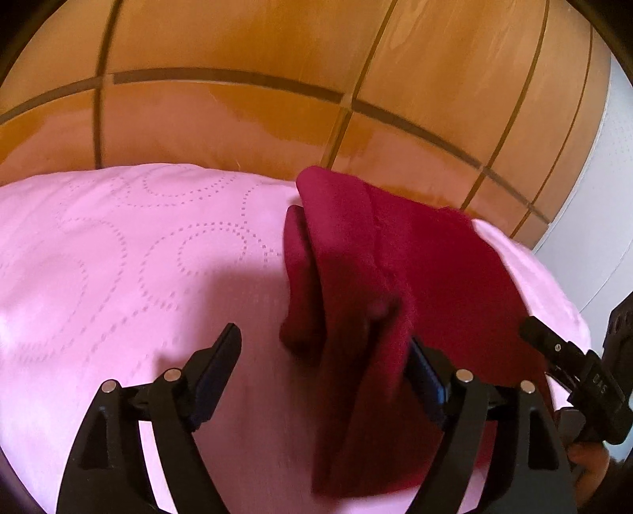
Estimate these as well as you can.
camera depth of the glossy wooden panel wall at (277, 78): 26.5 centimetres
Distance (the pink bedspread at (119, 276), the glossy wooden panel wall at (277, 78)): 31.0 centimetres
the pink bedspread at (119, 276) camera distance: 13.4 centimetres
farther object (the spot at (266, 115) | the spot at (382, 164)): the spot at (382, 164)
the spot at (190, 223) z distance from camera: 19.6 centimetres
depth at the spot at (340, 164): 39.1 centimetres
